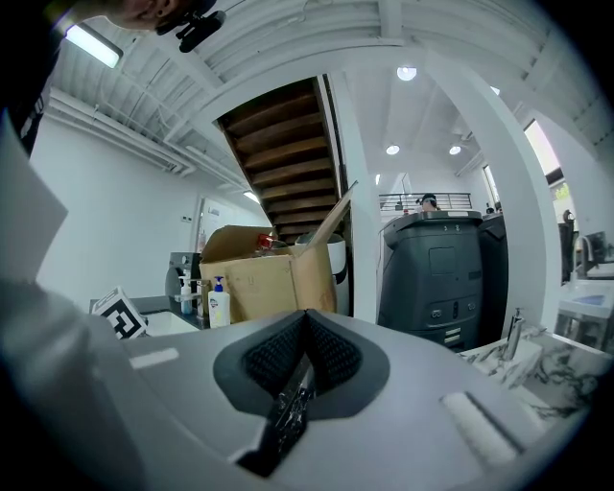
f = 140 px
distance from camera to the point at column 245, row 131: 1.47 meters
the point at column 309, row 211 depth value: 2.32 meters
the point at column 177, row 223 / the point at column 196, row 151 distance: 1.24 meters
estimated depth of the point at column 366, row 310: 0.56 meters
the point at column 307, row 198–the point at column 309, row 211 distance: 0.23 meters
